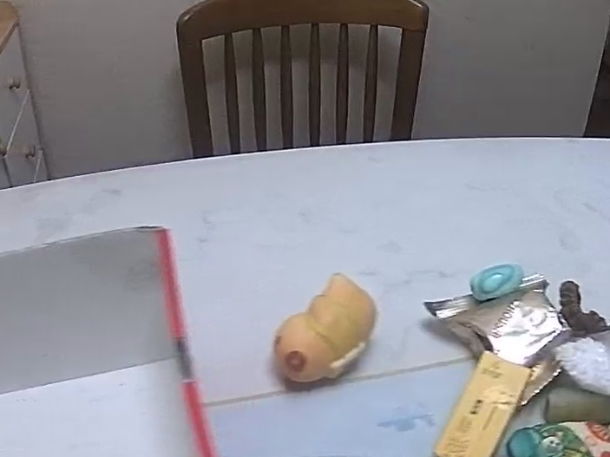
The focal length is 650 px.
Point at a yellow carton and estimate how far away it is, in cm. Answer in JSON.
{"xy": [481, 416], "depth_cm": 37.3}
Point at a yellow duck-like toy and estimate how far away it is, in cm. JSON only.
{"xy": [324, 329], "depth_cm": 41.3}
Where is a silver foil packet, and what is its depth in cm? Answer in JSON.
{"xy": [511, 325], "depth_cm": 43.3}
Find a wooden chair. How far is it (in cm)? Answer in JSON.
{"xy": [303, 69], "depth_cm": 123.8}
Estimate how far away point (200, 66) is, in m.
1.08
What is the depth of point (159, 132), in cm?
123.5
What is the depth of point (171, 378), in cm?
42.2
